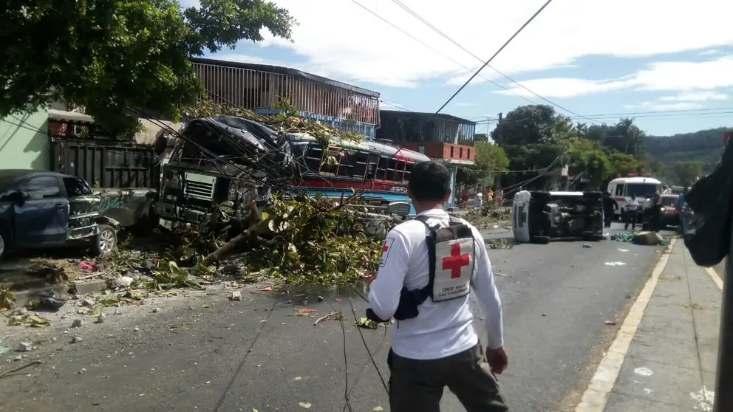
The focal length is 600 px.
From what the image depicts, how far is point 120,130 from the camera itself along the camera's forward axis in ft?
29.5

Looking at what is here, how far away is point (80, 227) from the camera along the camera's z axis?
10.7 metres

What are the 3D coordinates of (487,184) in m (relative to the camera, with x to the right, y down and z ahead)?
(9.36, -1.63, 46.16)

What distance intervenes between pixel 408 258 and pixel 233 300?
6.27 metres

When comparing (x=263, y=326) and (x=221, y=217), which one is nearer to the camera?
(x=263, y=326)

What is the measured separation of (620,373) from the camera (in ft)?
18.5

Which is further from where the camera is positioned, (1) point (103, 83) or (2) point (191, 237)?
(2) point (191, 237)

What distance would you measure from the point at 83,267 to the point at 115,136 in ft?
24.3

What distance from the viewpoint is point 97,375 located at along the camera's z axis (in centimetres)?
536

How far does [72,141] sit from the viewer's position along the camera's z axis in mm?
15672

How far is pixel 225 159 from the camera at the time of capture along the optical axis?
1271 centimetres

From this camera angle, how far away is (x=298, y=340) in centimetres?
661

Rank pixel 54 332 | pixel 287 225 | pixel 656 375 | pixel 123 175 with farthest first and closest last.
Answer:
pixel 123 175 → pixel 287 225 → pixel 54 332 → pixel 656 375

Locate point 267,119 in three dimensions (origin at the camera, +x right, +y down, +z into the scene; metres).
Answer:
(-2.43, -2.12, 14.68)

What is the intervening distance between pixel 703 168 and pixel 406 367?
2.24m

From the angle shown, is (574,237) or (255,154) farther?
(574,237)

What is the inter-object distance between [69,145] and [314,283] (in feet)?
30.2

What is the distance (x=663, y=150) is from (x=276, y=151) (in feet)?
25.7

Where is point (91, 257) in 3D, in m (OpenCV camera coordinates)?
(-5.11, 0.95, 11.06)

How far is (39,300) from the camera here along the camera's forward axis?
773 cm

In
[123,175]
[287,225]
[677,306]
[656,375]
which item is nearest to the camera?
[656,375]

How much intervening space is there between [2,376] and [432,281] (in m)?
4.45

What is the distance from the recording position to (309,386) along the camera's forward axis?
5.18m
